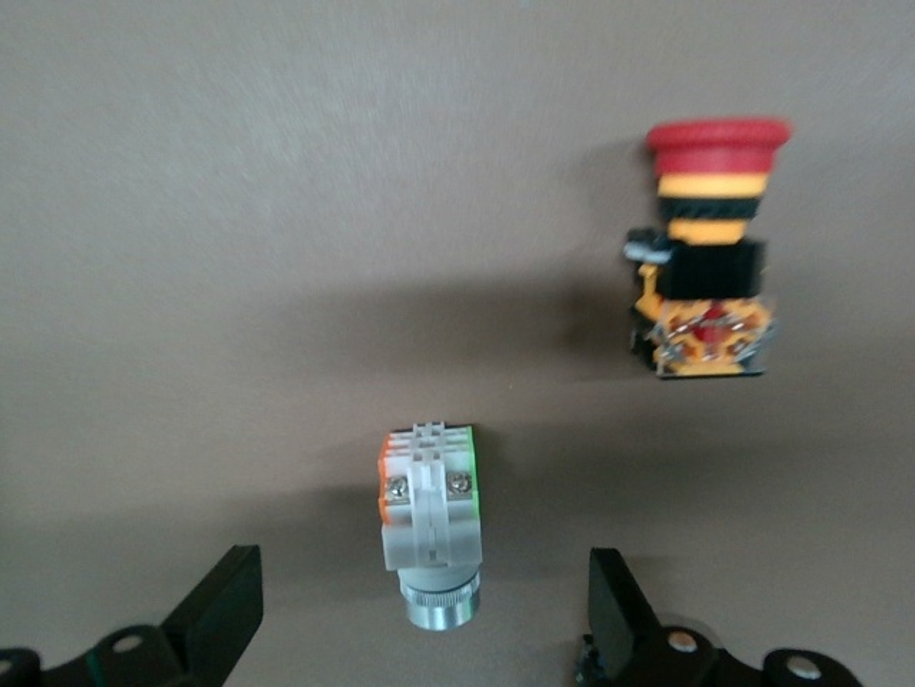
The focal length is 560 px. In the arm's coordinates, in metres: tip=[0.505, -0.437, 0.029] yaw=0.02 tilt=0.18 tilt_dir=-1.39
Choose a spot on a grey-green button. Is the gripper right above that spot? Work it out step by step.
Grey-green button: pixel (429, 523)
Spot straight below the gripper: (427, 559)
Offset right in the picture ≈ 0.001 m
Offset up in the picture ≈ 0.012 m
Picture right, in the arm's axes = (cos(yaw), sin(yaw)) = (cos(0.02), sin(0.02)) = (1.000, 0.020)
Picture up, in the arm's axes = (-sin(yaw), cos(yaw)) = (-0.020, 1.000)
Move = offset right · picture right + offset up · picture up = 0.001 · (1.000, 0.020) + 0.012 · (-0.020, 1.000) = (0.001, 0.012) m
Goal = tip + move = (0.505, -0.437) + (0.001, 0.012) = (0.506, -0.425) m
Distance to move = √(0.001² + 0.012²) = 0.012 m
Lined up (within 0.02 m)? 0.012 < 0.02, so yes
